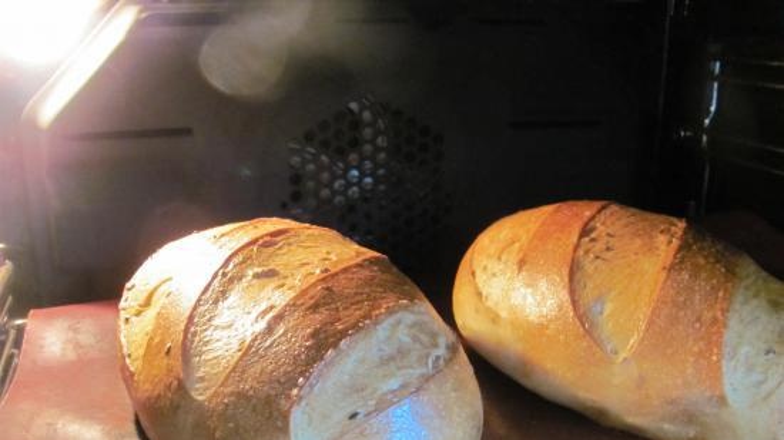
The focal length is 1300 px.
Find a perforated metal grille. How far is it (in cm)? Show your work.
Position in the image: (371, 178)
Opposite edges: (295, 138), (442, 217)
Span in the image = √((442 − 295)² + (217 − 138)²) = 167 px
Physical span ≈ 11.3 cm
Distance = focal length × physical span / span in the image = 1300 × 11.3 / 167 = 88.0 cm
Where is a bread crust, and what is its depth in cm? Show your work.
Position in the image: (260, 328)
Opposite edges: (123, 345), (431, 308)
Span in the image = √((431 − 123)² + (345 − 308)²) = 310 px
Physical span ≈ 16.9 cm
Distance = focal length × physical span / span in the image = 1300 × 16.9 / 310 = 70.9 cm
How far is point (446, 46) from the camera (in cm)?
88.1
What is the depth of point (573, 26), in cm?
91.4
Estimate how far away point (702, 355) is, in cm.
72.9
